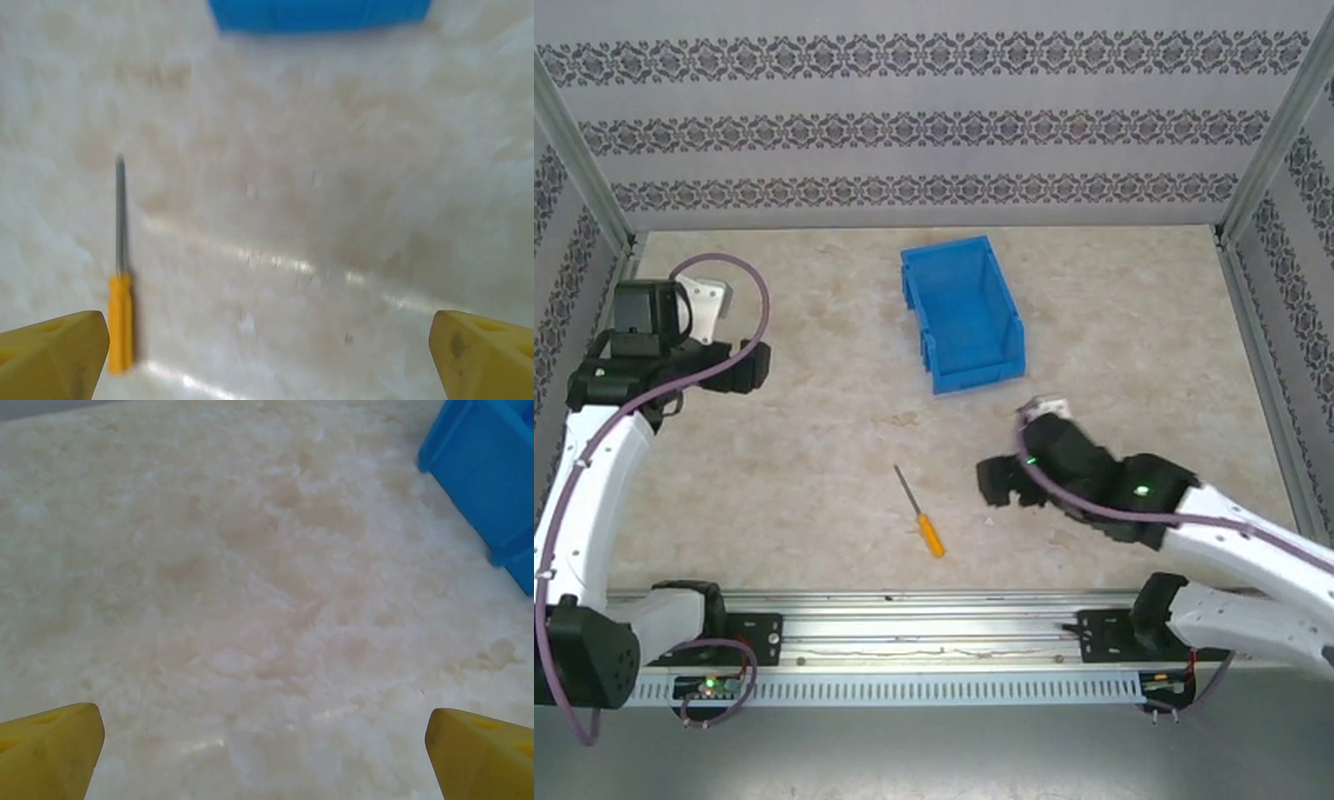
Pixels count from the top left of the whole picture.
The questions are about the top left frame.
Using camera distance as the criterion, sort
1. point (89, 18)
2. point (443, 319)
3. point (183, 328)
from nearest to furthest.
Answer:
point (443, 319) → point (183, 328) → point (89, 18)

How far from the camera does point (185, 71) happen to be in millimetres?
285

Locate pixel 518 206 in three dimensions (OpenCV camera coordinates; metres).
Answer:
(0.169, 0.002, 0.218)

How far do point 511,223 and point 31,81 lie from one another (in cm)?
42.2

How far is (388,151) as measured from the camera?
24.0 cm

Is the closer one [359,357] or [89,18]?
[359,357]

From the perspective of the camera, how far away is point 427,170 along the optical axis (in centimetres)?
23.3

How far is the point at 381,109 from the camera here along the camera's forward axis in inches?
9.77

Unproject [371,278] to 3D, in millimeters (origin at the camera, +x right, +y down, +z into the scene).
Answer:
(71, 51, 224)

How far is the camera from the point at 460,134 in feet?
0.769

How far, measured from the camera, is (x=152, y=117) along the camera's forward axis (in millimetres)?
281

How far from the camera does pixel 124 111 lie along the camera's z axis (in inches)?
11.29

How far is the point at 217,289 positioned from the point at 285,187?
9.0cm

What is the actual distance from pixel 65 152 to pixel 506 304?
0.358 m

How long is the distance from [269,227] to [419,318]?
11.8 centimetres

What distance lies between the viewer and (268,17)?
23.5 centimetres

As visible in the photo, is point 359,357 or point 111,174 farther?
point 111,174

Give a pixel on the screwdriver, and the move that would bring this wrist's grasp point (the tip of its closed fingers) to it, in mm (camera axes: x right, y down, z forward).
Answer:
(121,283), offset (-108, 24, 149)
